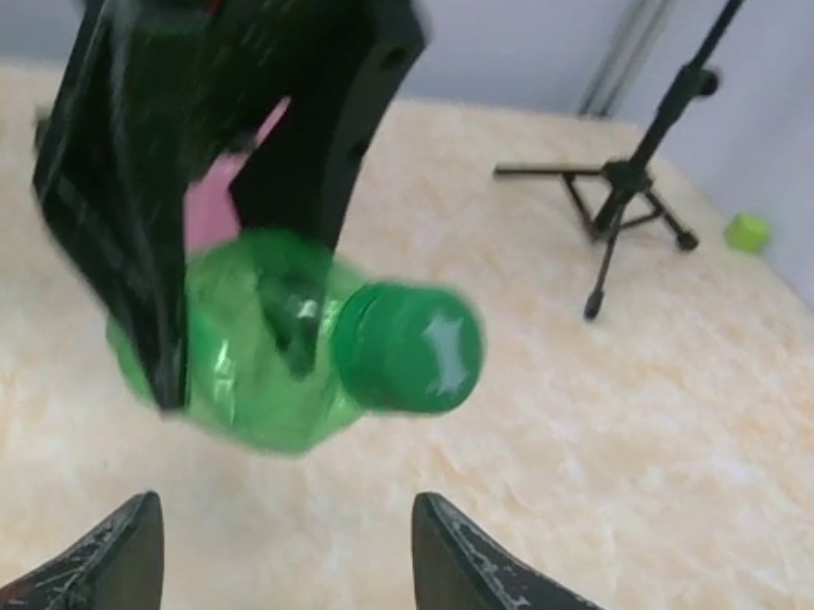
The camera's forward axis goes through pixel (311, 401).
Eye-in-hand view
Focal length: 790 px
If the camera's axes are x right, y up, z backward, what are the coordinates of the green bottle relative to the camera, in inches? (0.2, 0.5, -7.6)
